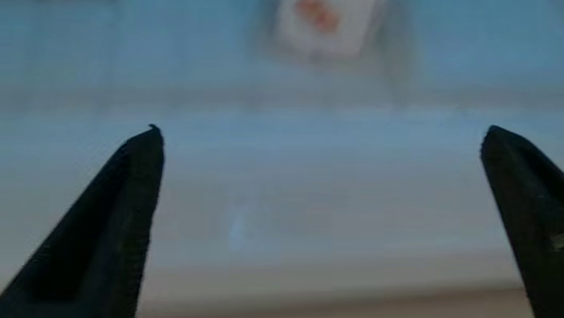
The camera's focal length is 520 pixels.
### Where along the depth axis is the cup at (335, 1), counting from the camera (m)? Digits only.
0.211

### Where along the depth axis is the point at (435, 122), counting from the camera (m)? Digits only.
0.222

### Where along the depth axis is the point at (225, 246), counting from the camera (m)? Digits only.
0.181

